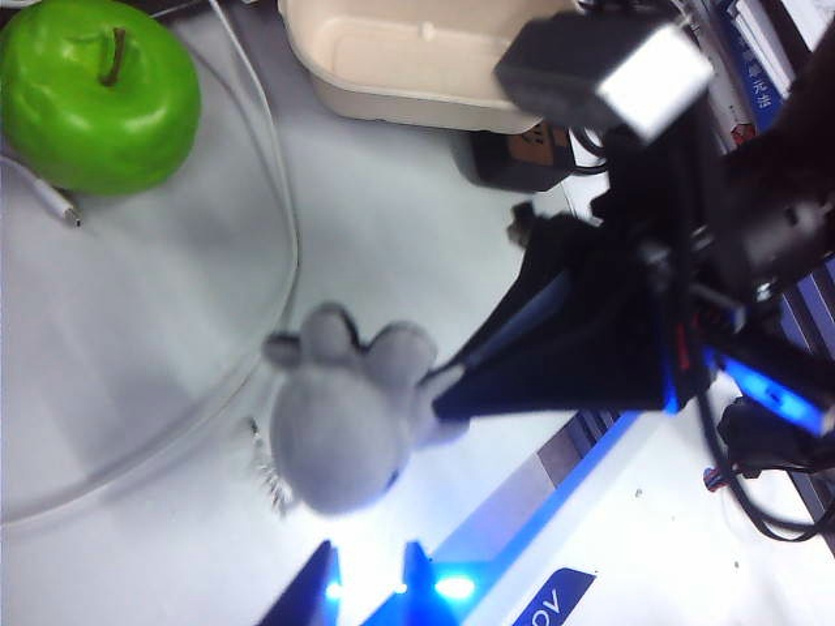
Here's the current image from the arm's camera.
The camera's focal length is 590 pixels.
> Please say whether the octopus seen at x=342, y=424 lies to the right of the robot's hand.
No
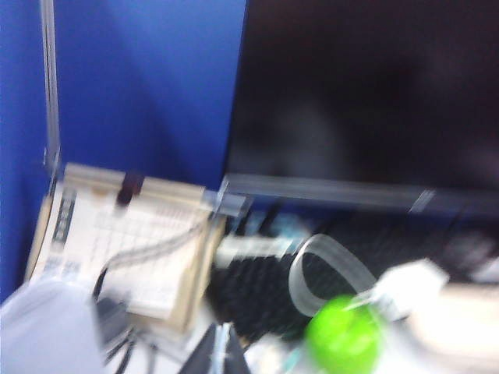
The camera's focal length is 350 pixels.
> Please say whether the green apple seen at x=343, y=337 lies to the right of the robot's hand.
Yes
